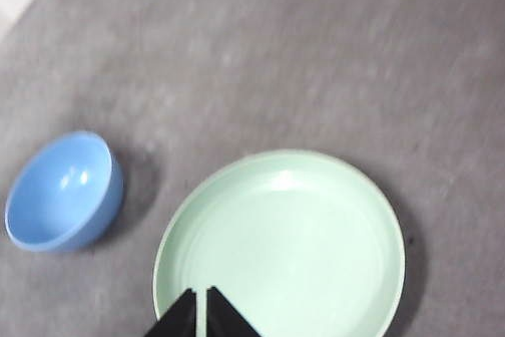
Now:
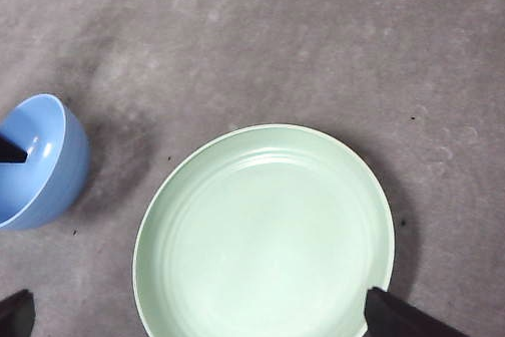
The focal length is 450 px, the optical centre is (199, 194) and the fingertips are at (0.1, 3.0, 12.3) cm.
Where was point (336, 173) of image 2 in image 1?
[347, 195]
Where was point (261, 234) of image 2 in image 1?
[275, 252]
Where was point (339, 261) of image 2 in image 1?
[351, 276]
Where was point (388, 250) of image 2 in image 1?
[398, 265]
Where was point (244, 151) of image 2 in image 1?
[260, 176]
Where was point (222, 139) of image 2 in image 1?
[239, 166]
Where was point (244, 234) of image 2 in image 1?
[260, 252]
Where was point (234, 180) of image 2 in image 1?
[250, 202]
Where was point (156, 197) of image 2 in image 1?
[175, 218]
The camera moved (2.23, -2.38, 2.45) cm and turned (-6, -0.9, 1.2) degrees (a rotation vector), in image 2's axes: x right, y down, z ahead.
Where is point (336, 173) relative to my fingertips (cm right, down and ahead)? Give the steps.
In image 1: (347, 195)
Lens distortion: small
Corrected for the turn = (347, 195) rotated by (6, 0.9, -1.2) degrees = (355, 144)
Shift in y = 144 − 173 = -29 px
Pixels from centre = 144 − 194 = -50 px
Depth = (focal length × move down − pixels from centre × move ahead) ÷ shift = (450 × (-2.38) − (-50) × 2.45) ÷ (-29) = (-1071 − (-122.5)) ÷ (-29) = -948.5 ÷ (-29) = 32.7 cm
Right of the camera = (x − centre x) × depth ÷ focal length = (336 − 199) × 32.7 ÷ 450 = 10.0 cm
Down from the camera = (y − centre y) × depth ÷ focal length = (173 − 194) × 32.7 ÷ 450 = -1.5 cm
Offset = (right, down, depth) − fingertips = (10.0, -1.5, 32.7) − (0.1, 3.0, 12.3) = (9.9, -4.5, 20.4) cm
Is that point where the fingertips would close? no
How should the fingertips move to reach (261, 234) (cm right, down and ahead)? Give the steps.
In image 1: (275, 252)
Lens distortion: small
Corrected for the turn = (275, 252) rotated by (6, 0.9, -1.2) degrees = (282, 203)
Shift in y = 203 − 234 = -31 px
Pixels from centre = 203 − 194 = 9 px
Depth = (focal length × move down − pixels from centre × move ahead) ÷ shift = (450 × (-2.38) − 9 × 2.45) ÷ (-31) = (-1071 − 22.05) ÷ (-31) = -1093.05 ÷ (-31) = 35.3 cm
Right of the camera = (x − centre x) × depth ÷ focal length = (261 − 199) × 35.3 ÷ 450 = 4.9 cm
Down from the camera = (y − centre y) × depth ÷ focal length = (234 − 194) × 35.3 ÷ 450 = 3.1 cm
Offset = (right, down, depth) − fingertips = (4.9, 3.1, 35.3) − (0.1, 3.0, 12.3) = (4.8, 0.1, 23.0) cm
Is that point where the fingertips would close? no
